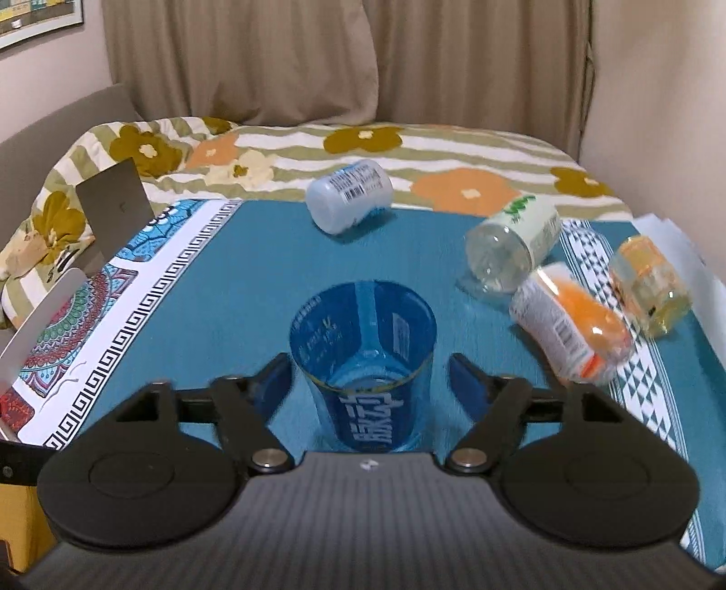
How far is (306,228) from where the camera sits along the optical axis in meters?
0.363

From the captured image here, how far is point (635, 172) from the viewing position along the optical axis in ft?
2.648

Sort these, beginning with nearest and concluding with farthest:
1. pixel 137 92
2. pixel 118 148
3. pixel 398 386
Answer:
1. pixel 398 386
2. pixel 118 148
3. pixel 137 92

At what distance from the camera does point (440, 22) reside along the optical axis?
104.0 centimetres

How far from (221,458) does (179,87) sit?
1.755 m

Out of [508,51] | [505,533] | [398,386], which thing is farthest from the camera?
[508,51]

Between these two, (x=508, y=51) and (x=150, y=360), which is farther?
(x=508, y=51)

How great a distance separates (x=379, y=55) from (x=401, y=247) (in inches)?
46.60

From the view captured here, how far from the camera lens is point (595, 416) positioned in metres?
0.069

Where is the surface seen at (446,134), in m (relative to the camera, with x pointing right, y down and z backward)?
(0.269, -0.497, -1.069)

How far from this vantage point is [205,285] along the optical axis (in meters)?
0.298

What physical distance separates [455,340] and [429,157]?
82.1 cm

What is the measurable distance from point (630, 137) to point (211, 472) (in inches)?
50.51

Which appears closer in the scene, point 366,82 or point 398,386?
point 398,386

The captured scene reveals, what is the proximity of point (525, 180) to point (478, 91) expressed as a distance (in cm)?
62.6

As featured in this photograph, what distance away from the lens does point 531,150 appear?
1.035 meters

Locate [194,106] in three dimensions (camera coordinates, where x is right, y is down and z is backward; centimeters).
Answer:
(-83.0, -82.7, -131.9)

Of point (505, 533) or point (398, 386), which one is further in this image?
point (398, 386)

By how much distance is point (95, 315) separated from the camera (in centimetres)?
26.7

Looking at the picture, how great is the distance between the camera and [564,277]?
0.671ft

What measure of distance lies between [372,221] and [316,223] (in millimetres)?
62

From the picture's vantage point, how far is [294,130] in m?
1.132

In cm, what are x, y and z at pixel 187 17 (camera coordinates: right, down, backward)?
(-81.0, -117.2, -101.2)
